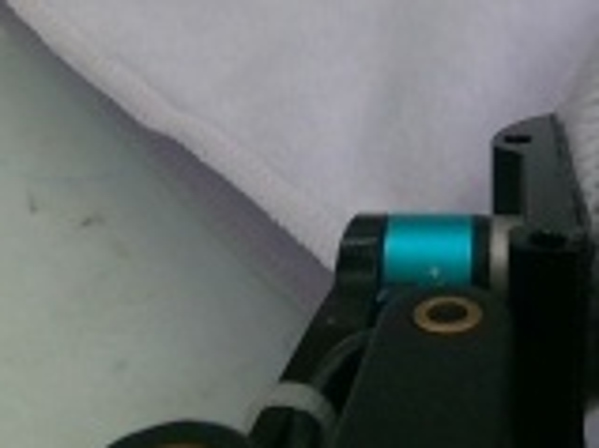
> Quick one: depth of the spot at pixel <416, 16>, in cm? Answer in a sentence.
The estimated depth of the spot at pixel <416, 16> from the camera is 19.1 cm.
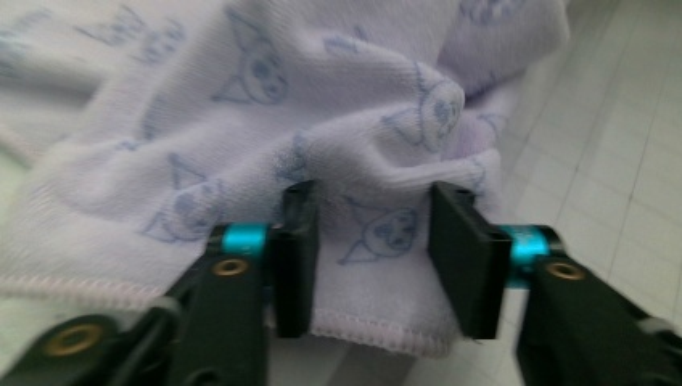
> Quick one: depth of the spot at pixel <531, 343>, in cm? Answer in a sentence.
The estimated depth of the spot at pixel <531, 343> from the camera is 6.8 cm.
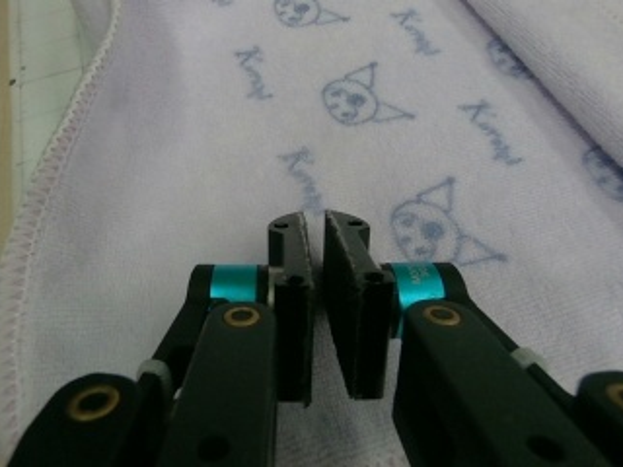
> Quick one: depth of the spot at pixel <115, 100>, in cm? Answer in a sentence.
The estimated depth of the spot at pixel <115, 100> from the camera is 14.0 cm.
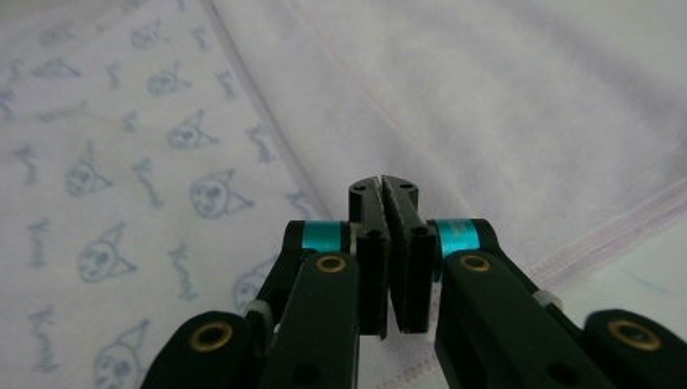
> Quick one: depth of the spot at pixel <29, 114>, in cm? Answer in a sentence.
The estimated depth of the spot at pixel <29, 114> from the camera is 21.7 cm.
